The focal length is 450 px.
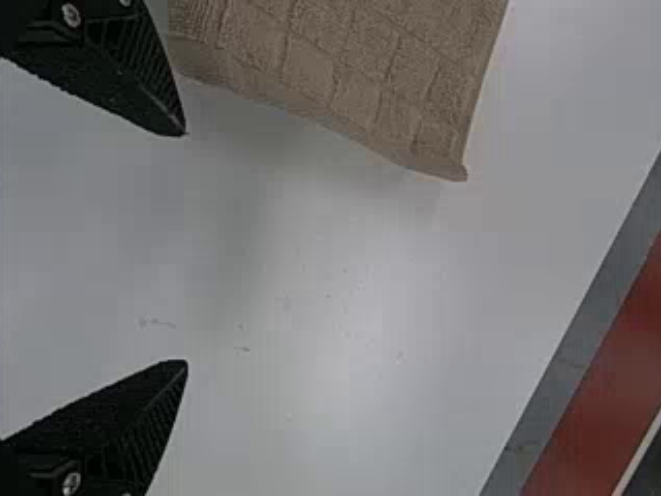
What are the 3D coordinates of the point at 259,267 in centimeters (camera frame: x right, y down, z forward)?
(-3.9, 1.1, 25.3)

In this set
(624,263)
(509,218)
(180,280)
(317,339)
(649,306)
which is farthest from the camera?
(649,306)

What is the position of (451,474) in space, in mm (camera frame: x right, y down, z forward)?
(104, 194, 377)

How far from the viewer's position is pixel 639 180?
14.16 inches

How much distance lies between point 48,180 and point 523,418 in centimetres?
199.7

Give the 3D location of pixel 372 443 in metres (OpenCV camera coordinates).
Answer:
(0.032, 0.144, 0.329)

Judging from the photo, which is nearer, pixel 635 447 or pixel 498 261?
pixel 498 261

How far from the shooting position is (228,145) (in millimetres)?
226

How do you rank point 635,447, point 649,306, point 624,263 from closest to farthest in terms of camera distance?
1. point 624,263
2. point 649,306
3. point 635,447

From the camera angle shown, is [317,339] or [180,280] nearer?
[180,280]

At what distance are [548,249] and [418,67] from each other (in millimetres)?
186

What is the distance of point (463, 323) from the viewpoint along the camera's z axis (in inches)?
12.92

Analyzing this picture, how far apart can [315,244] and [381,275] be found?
0.052m

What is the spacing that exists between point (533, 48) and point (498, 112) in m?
0.047

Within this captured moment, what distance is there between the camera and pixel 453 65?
0.819ft

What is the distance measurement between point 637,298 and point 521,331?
6.395 ft

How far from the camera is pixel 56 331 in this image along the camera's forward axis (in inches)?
8.76

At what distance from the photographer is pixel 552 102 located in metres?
0.298

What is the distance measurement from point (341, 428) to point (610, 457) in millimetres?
2607

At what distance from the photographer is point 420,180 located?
0.276 meters

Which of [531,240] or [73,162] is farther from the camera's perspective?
[531,240]

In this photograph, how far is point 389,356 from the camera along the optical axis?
309 mm

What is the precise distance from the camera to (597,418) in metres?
2.051
